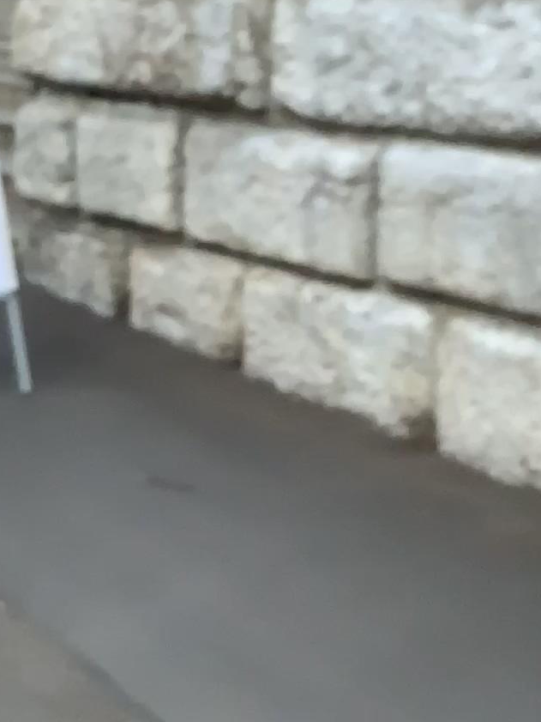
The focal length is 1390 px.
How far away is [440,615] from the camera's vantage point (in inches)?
117

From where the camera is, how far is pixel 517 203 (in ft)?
11.4

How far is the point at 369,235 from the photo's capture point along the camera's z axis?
3.89 metres

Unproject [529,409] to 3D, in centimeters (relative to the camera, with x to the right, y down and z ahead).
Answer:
(65, 12, 354)

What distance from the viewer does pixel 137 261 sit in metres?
4.86

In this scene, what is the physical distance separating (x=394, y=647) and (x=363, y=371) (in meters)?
1.26

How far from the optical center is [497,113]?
11.4ft

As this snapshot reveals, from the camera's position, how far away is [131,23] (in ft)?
15.6

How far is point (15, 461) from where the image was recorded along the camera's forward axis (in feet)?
12.5

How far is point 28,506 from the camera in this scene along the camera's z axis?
3523 mm

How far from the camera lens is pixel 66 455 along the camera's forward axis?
12.6 ft

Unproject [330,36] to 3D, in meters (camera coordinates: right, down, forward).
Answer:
(0.17, -0.93, 3.94)

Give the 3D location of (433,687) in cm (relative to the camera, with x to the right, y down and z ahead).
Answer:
(31, 61, 271)
